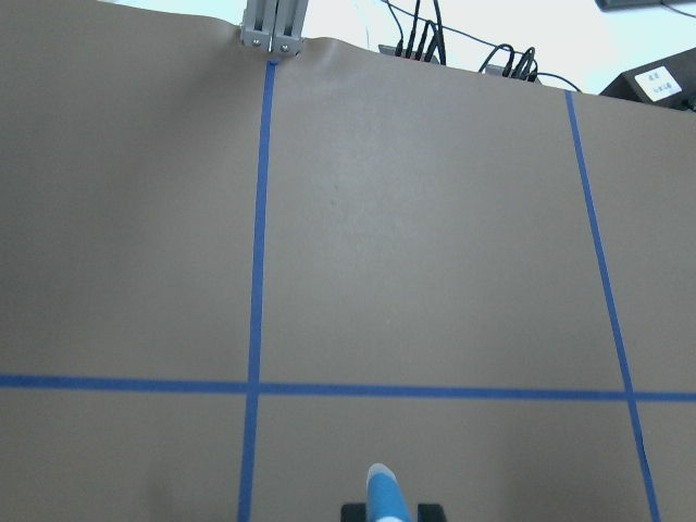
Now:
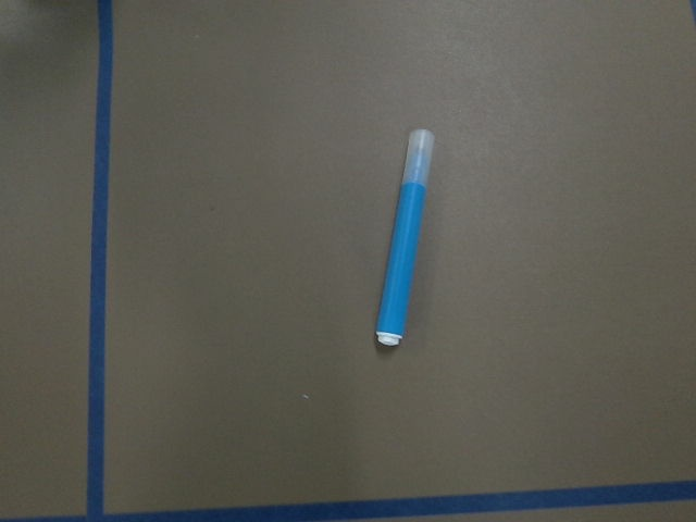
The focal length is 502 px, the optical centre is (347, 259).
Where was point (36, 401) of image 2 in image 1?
[237, 337]
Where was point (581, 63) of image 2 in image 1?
[542, 177]
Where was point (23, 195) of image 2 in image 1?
[225, 204]
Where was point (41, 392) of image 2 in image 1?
[241, 331]
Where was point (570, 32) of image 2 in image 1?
[535, 161]
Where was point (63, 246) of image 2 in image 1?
[254, 239]
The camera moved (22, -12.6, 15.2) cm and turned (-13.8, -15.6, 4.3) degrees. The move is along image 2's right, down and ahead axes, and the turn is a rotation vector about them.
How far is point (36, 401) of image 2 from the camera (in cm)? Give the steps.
In image 1: (237, 337)
Lens distortion: small
With the camera's turn undone = (237, 337) rotated by (13.8, 15.6, -4.3) degrees = (378, 217)
Shift in x = 378 - 36 = 342 px
Pixels from centre = 378 - 347 = 31 px
Depth = (focal length * move right - pixels from centre * move ahead) / shift = (502 * 22 - 31 * 15.2) / 342 = (11044 - 471.2) / 342 = 10572.8 / 342 = 30.9 cm
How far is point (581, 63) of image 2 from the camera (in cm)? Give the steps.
In image 1: (542, 177)
Lens distortion: small
With the camera's turn undone = (542, 177) rotated by (13.8, 15.6, -4.3) degrees = (736, -7)
Shift in x = 736 - 581 = 155 px
Pixels from centre = 736 - 347 = 389 px
Depth = (focal length * move right - pixels from centre * move ahead) / shift = (502 * 22 - 389 * 15.2) / 155 = (11044 - 5912.8) / 155 = 5131.2 / 155 = 33.1 cm
